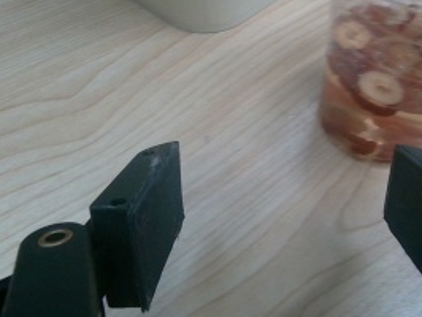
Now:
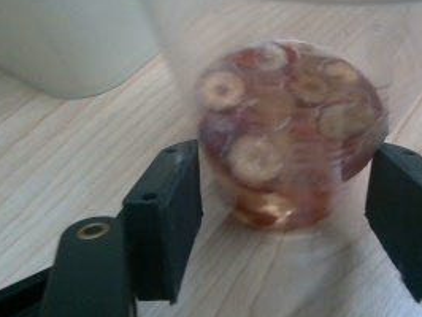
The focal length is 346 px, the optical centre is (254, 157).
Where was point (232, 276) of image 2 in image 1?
[326, 187]
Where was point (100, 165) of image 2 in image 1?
[219, 87]
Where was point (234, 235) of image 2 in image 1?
[329, 156]
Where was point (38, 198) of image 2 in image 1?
[168, 105]
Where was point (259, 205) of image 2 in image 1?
[362, 127]
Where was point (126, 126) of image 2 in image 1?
[241, 59]
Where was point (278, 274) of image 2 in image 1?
[365, 192]
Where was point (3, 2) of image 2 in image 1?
out of view
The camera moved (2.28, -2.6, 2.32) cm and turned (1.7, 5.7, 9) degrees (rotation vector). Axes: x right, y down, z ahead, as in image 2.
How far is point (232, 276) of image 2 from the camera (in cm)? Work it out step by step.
Match in image 1: (326, 187)
Lens distortion: small
Corrected for the turn = (326, 187) rotated by (-1.7, -5.7, -9) degrees = (296, 188)
Parallax in y = 188 − 276 = -88 px
Pixels from centre = 188 − 157 = 31 px
Depth = (focal length × move down − pixels from centre × move ahead) / parallax = (346 × (-2.6) − 31 × 2.32) / (-88) = (-899.6 − 71.92) / (-88) = -971.52 / (-88) = 11.0 cm
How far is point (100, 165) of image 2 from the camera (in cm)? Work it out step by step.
Match in image 1: (219, 87)
Lens distortion: small
Corrected for the turn = (219, 87) rotated by (-1.7, -5.7, -9) degrees = (174, 106)
Parallax in x = 174 − 100 = 74 px
Pixels from centre = 174 − 254 = -80 px
Depth = (focal length × move right − pixels from centre × move ahead) / parallax = (346 × 2.28 − (-80) × 2.32) / 74 = (788.88 − (-185.6)) / 74 = 974.48 / 74 = 13.2 cm
